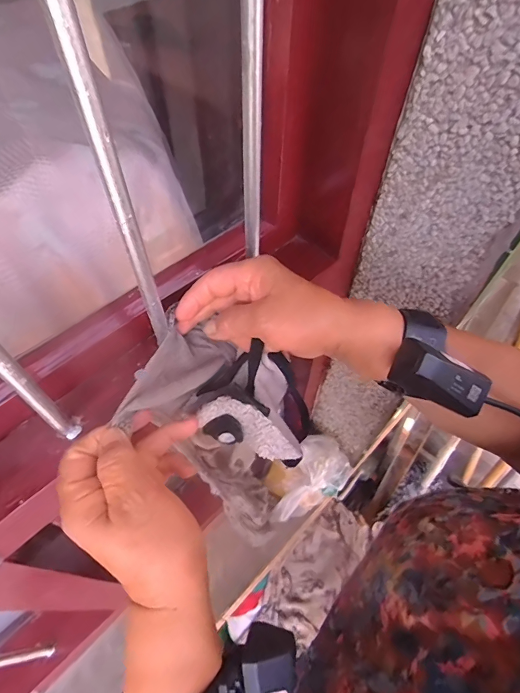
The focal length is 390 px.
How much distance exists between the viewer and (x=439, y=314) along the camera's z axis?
0.427 metres

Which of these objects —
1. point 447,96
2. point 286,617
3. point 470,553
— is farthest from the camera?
point 286,617

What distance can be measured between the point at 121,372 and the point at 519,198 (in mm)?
349

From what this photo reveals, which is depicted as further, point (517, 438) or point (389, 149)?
point (389, 149)

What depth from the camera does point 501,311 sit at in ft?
2.905

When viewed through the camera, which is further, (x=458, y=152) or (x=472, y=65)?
(x=458, y=152)

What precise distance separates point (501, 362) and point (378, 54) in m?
0.242

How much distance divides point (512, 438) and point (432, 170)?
9.01 inches

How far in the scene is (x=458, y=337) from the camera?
1.024ft

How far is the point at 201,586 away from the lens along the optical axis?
0.730ft

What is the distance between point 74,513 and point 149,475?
1.74 inches

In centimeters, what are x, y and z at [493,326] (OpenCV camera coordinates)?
(54.7, -4.7, 91.9)

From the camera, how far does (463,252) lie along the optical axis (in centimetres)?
36.1

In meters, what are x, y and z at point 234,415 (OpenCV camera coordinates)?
(-0.021, 0.057, 0.323)

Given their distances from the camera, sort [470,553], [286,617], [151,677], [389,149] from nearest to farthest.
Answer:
[151,677], [470,553], [389,149], [286,617]

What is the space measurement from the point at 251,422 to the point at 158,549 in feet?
0.403

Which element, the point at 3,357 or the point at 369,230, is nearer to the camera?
the point at 3,357

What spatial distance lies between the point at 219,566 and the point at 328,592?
1.562 ft

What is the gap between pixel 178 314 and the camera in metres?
0.321

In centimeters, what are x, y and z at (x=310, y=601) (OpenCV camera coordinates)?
(13.2, 66.2, 101.5)

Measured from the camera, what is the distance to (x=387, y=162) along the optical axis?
0.355 meters

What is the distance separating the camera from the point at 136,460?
0.791 feet

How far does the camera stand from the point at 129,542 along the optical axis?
8.43 inches
